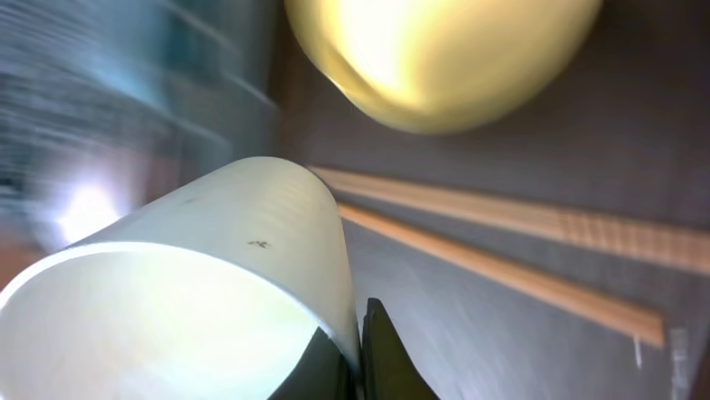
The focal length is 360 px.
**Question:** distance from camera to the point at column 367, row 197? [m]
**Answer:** 0.281 meters

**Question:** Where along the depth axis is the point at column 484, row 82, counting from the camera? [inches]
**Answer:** 9.2 inches

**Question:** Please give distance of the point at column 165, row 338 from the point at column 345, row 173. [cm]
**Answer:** 19.5 centimeters

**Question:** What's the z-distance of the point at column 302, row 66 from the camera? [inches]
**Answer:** 12.0 inches

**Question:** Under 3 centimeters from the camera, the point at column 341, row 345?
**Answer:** no

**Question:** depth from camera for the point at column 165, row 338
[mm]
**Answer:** 113 millimeters

